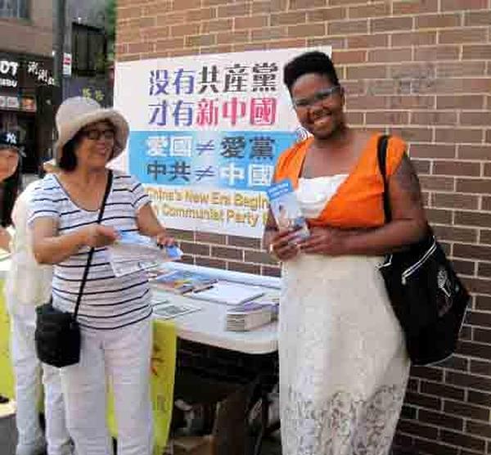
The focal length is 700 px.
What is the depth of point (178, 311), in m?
3.338
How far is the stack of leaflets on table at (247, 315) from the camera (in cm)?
305.5
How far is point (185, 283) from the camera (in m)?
3.818
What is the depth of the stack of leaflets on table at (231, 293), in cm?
358.8
